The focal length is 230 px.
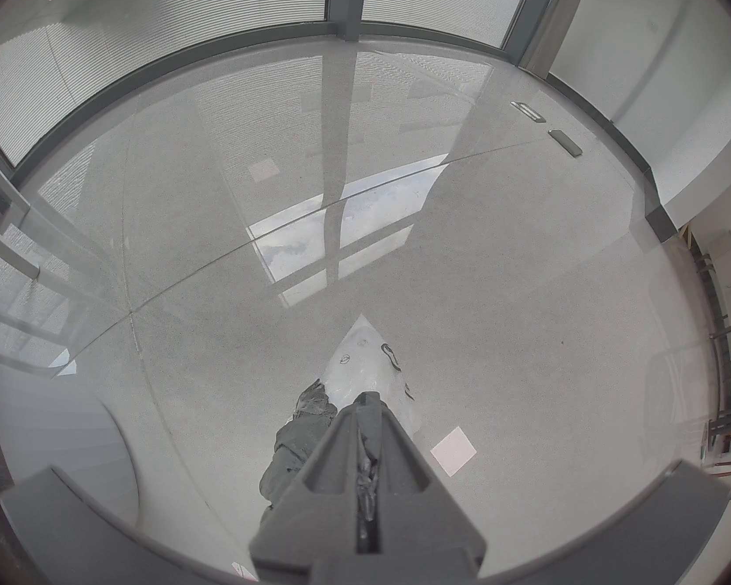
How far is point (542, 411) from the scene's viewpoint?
0.195 meters

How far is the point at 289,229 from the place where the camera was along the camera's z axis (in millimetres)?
238

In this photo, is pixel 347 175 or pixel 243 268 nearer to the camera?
pixel 243 268

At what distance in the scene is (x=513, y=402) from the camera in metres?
0.197

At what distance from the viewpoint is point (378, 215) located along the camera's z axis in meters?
0.261

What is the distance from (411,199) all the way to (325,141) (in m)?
0.167

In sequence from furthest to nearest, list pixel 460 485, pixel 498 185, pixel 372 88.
pixel 372 88 > pixel 498 185 > pixel 460 485

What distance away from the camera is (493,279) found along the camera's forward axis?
249 millimetres

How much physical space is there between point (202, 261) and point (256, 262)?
65mm

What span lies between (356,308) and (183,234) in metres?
0.226

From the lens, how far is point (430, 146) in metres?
0.335

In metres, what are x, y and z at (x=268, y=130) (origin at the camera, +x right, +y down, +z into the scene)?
(-0.161, -0.266, 0.307)

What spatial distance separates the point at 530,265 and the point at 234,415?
0.380 meters

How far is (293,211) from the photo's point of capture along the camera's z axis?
0.249 metres

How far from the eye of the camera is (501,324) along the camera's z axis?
0.749ft

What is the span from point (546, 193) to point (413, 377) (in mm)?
433

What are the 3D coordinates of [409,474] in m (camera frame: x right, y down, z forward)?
(0.013, 0.052, 0.054)

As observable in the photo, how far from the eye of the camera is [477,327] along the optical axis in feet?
0.731

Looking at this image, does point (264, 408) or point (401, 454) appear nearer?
point (401, 454)

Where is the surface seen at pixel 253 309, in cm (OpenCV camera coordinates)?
(-10.6, 1.6, 20.1)

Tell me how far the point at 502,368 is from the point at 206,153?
1.639 ft

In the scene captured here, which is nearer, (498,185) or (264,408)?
(264,408)

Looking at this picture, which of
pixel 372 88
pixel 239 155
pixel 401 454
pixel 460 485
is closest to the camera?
pixel 401 454
